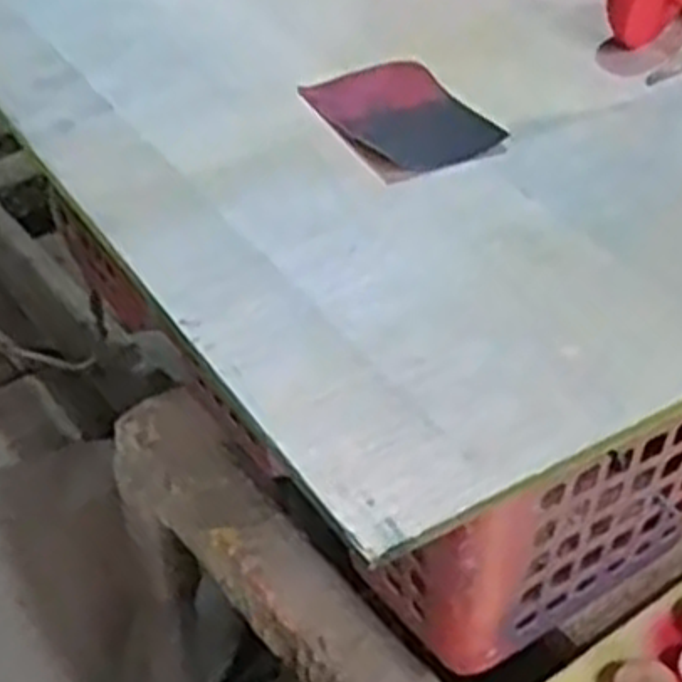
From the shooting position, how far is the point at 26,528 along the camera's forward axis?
106.3 cm

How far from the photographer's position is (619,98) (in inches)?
14.06

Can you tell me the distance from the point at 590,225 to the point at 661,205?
23mm

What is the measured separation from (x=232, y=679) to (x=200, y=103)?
2.522ft

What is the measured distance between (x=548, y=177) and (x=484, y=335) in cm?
7.4

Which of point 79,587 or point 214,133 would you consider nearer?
point 214,133

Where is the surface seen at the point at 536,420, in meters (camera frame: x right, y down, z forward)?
(0.042, 0.017, 0.244)

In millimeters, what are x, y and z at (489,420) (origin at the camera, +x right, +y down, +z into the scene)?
(32, 17, 244)

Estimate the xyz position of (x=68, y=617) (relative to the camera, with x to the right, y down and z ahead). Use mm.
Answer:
(-239, 242, 1002)

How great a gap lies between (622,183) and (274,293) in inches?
4.19

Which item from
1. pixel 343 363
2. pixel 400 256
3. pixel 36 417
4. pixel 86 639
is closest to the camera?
pixel 343 363

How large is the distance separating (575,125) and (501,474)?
0.150 m

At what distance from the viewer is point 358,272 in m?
0.285

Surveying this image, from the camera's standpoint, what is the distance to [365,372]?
10.12 inches

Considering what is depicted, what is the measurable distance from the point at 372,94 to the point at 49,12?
0.423 feet

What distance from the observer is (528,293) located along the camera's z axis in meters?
0.278

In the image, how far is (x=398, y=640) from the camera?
0.438m

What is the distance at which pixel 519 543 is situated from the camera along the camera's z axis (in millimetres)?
350

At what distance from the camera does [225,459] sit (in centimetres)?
50.5

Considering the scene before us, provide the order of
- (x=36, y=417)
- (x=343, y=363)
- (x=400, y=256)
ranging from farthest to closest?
(x=36, y=417)
(x=400, y=256)
(x=343, y=363)

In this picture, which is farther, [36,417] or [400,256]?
[36,417]

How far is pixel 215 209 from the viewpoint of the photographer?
312 mm
